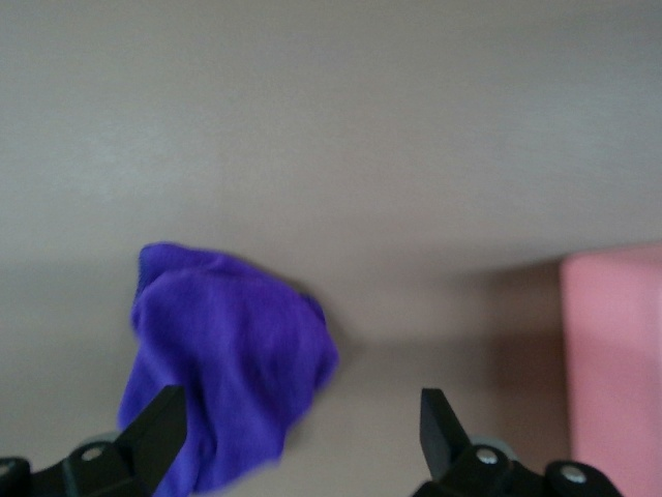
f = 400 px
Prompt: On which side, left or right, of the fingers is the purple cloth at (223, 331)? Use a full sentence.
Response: The lateral correction needed for the purple cloth is to the left.

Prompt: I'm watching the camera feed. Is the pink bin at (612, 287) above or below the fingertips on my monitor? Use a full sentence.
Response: The pink bin at (612, 287) appears above the fingertips in the picture.

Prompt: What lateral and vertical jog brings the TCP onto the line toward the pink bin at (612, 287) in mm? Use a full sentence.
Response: Aiming the tool tip at the pink bin without moving forward requires 160 mm right and 34 mm up.

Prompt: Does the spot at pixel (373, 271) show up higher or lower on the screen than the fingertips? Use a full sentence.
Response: In the 2D image, the spot at pixel (373, 271) appears higher than the fingertips.

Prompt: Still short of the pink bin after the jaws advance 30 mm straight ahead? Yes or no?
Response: yes

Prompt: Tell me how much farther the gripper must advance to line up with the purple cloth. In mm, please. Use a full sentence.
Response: Looking down the gripper's axis, the fingertips are behind the purple cloth by 81 mm.

